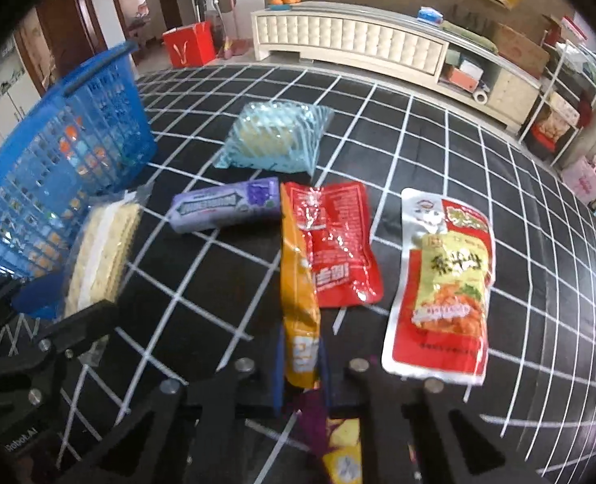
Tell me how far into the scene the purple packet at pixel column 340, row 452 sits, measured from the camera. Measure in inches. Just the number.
3.7

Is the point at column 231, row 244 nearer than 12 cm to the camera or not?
no

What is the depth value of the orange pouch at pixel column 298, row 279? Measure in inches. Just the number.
4.1

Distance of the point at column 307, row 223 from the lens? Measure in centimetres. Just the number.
16.5

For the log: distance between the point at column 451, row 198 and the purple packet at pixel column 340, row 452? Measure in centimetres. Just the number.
20.5

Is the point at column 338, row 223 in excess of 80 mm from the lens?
yes

